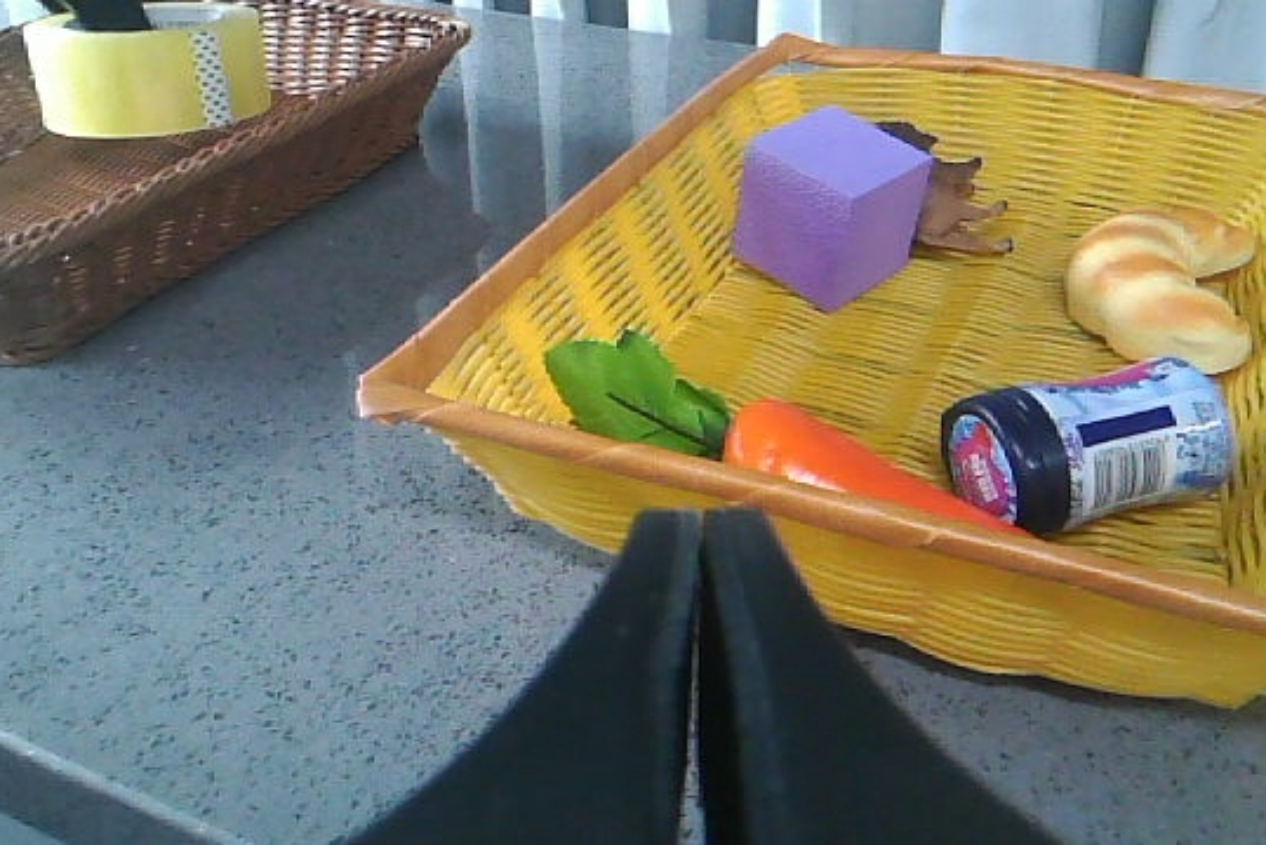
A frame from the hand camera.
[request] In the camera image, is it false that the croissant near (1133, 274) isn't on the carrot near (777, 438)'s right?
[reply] yes
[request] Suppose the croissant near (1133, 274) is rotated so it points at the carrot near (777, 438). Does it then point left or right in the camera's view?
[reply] left
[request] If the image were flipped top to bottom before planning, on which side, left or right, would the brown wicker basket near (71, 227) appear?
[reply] left
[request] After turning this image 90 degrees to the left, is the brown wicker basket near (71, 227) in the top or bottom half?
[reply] bottom
